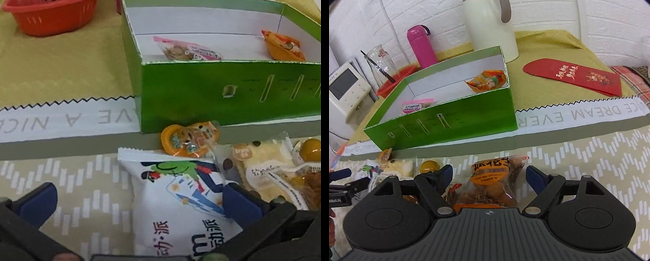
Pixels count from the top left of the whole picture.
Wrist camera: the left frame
> Check: the green box at (247, 95) nearer than 10 cm to camera? True or false?
false
> Check: the white packet at (178, 204) nearer than 7 cm to camera? True or false?
false
> Check: the spot at pixel (103, 100) nearer than 10 cm to camera? True or false?
false
> Check: the spot at pixel (300, 129) nearer than 31 cm to camera? True or false?
true
